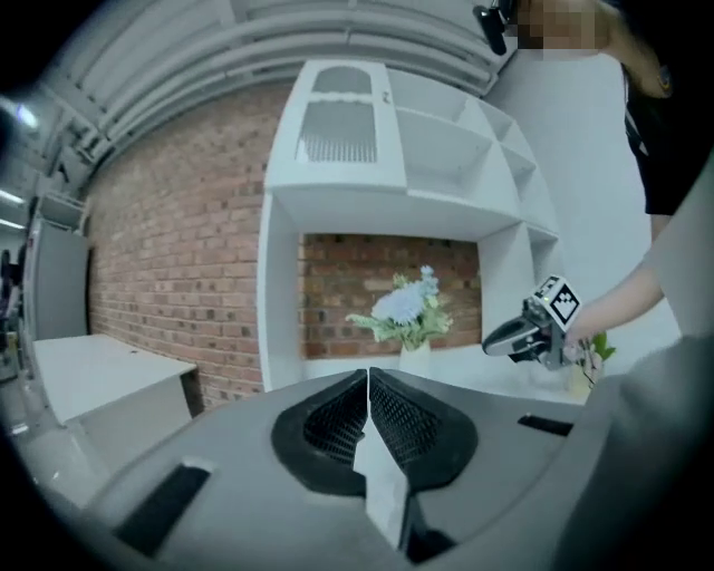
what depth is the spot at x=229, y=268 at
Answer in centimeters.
57.6 cm from the camera.
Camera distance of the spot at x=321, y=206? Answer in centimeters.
About 38.6 cm from the camera.
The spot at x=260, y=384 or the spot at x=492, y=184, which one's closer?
The spot at x=492, y=184 is in front.
